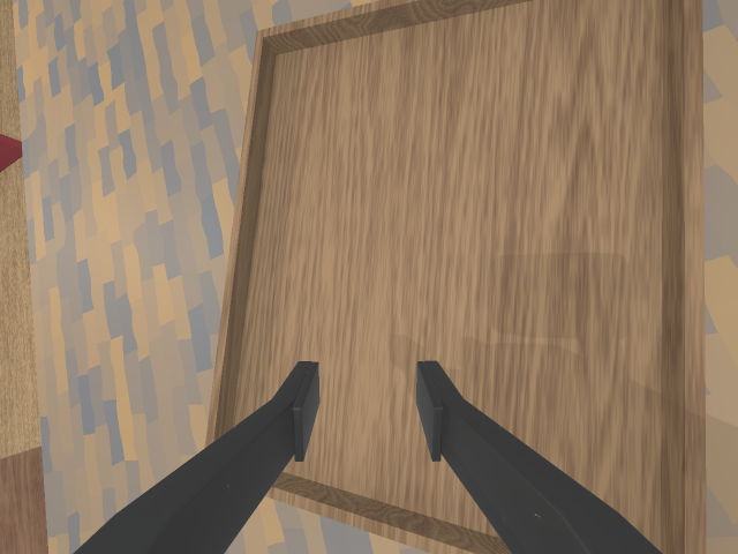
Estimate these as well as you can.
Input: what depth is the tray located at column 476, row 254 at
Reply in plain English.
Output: About 171 millimeters from the camera.
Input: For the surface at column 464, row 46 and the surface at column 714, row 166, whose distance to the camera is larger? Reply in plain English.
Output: The surface at column 464, row 46, I'd say.
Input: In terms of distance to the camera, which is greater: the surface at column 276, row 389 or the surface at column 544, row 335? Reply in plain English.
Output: The surface at column 276, row 389, it's more distant.
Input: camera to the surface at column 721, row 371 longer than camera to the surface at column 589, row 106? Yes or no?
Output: no
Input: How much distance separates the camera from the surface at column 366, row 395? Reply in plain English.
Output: It's about 182 millimeters away.
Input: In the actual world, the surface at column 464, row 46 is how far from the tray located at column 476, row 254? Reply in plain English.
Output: Best guess: 132 millimeters.
